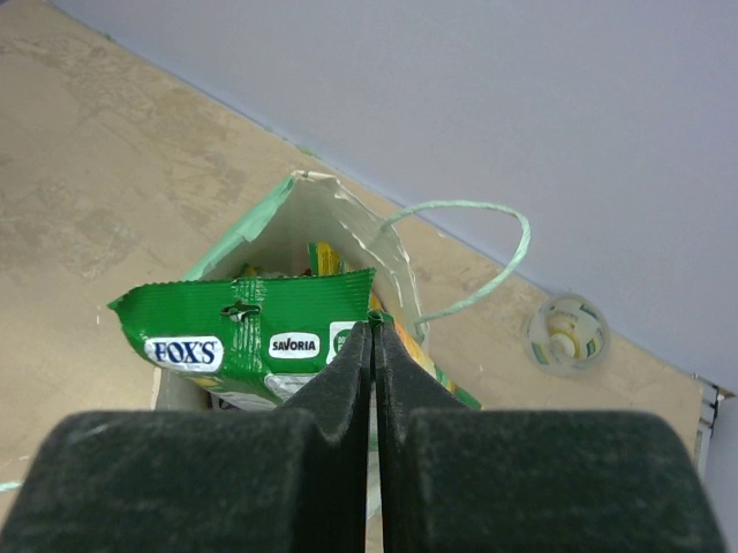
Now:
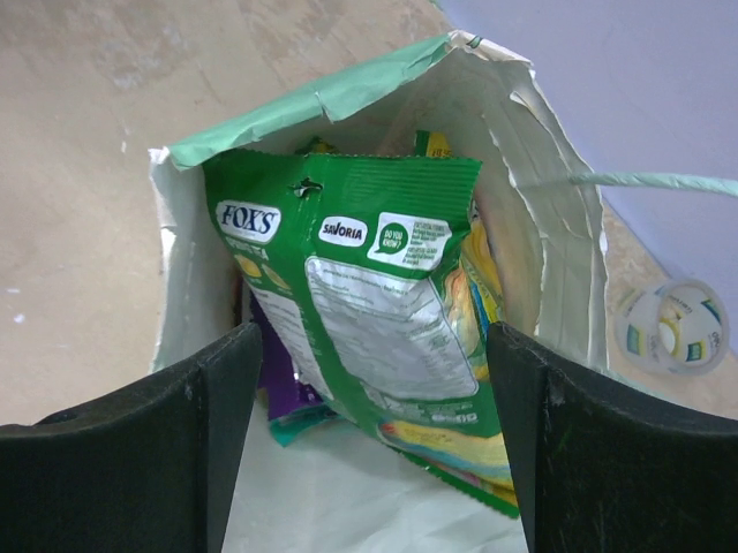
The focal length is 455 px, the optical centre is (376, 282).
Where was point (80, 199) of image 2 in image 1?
[69, 369]
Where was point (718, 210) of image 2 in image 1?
[557, 238]
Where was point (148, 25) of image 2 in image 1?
[102, 229]
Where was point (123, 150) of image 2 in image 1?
[98, 322]
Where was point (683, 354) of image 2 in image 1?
[584, 353]
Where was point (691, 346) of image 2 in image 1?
[588, 345]
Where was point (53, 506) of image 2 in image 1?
on the gripper
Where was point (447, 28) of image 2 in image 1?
[325, 169]
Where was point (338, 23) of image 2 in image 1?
[243, 189]
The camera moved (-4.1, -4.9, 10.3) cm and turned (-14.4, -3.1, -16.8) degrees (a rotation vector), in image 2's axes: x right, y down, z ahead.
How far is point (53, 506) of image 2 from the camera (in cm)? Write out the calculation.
In image 1: it moves with the camera, so can't triangulate
Estimated depth ~ 5.8 cm
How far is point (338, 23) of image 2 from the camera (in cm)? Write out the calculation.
In image 1: (243, 189)
Lens distortion: small
With the camera's turn undone = (243, 189) rotated by (14.4, 3.1, 16.8) degrees = (310, 29)
Disparity in x = 310 - 338 = -28 px
Pixels from centre = 310 - 376 = -66 px
Depth = (focal length * move right - pixels from centre * move ahead) / disparity = (455 * (-4.1) - (-66) * 10.3) / (-28) = (-1865.5 - (-679.8)) / (-28) = -1185.7 / (-28) = 42.3 cm
